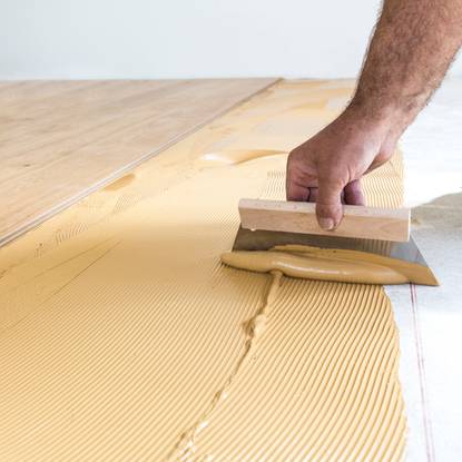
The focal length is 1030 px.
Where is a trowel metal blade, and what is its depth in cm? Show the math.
Location: (328, 243)
Edge pixels: (237, 236), (420, 252)
Size in the image = √((420 − 237)² + (252 − 236)²) = 184 px
Physical size ≈ 21.0 cm
Distance from the camera = focal length × physical size ÷ size in the image = 1030 × 21.0 ÷ 184 = 117.6 cm
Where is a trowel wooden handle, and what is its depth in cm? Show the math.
Location: (307, 219)
Edge pixels: (238, 210), (408, 226)
Size in the image = √((408 − 238)² + (226 − 210)²) = 171 px
Physical size ≈ 18.5 cm
Distance from the camera = focal length × physical size ÷ size in the image = 1030 × 18.5 ÷ 171 = 111.4 cm
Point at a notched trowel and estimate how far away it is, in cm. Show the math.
Location: (345, 237)
Edge pixels: (241, 222), (419, 251)
Size in the image = √((419 − 241)² + (251 − 222)²) = 180 px
Physical size ≈ 19.9 cm
Distance from the camera = focal length × physical size ÷ size in the image = 1030 × 19.9 ÷ 180 = 113.9 cm
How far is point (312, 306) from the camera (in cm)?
108.0
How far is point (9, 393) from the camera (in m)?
0.96
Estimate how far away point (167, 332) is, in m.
1.04
